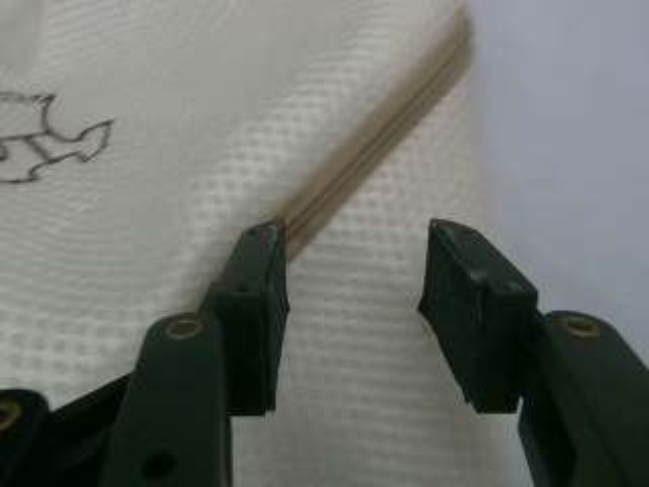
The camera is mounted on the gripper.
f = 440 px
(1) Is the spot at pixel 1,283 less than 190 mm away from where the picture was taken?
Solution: yes
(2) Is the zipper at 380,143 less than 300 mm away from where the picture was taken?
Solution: yes
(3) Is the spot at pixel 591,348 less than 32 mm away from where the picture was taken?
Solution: no
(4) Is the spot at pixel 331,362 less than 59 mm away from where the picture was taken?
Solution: no
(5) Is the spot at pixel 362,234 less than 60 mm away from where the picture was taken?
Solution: no
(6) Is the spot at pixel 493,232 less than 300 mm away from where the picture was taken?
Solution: yes
